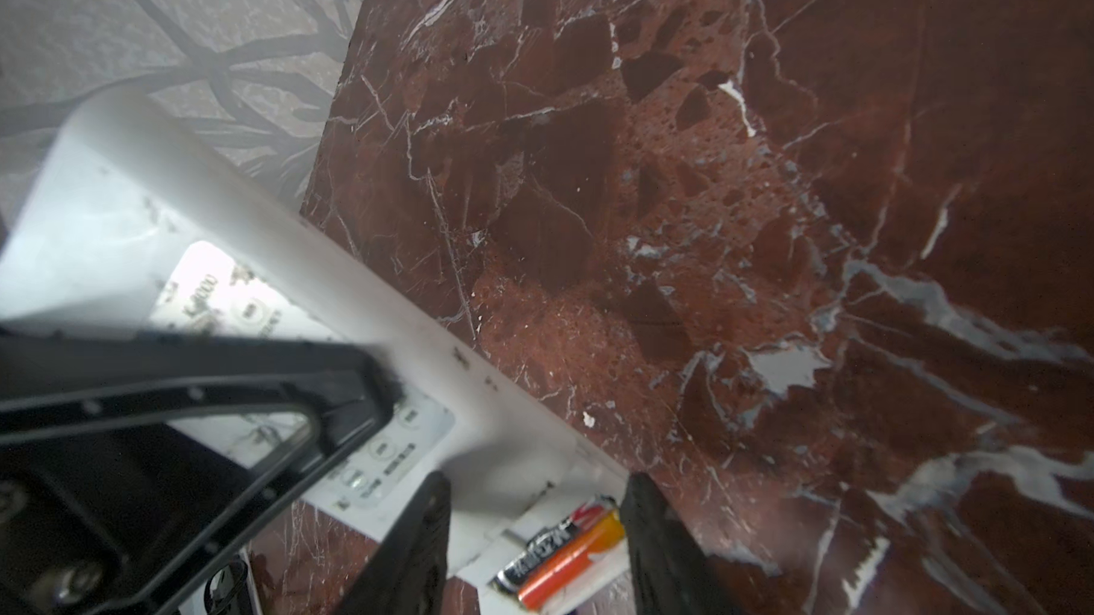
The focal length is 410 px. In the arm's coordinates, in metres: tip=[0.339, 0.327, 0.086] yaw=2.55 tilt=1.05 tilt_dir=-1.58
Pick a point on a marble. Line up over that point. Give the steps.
Marble: pixel (725, 143)
Where the gripper would land: (539, 487)
Gap right in the image: about 0.035 m
Gap up in the image: about 0.107 m
Image right, in the arm's axes = (cos(yaw), sin(yaw)) = (cos(2.55), sin(2.55)) = (-0.830, 0.558)
Image up, in the arm's axes = (-sin(yaw), cos(yaw)) = (-0.558, -0.830)
Move = gap right * image right + gap up * image up = 0.035 * (-0.830, 0.558) + 0.107 * (-0.558, -0.830) = (-0.089, -0.069) m
New position = tip + move = (0.339, 0.327) + (-0.089, -0.069) = (0.250, 0.258) m
Distance to move = sqrt((-0.089)^2 + (-0.069)^2) = 0.113 m
Lined up before moving (within 0.02 m)? 0.113 >= 0.02, so no
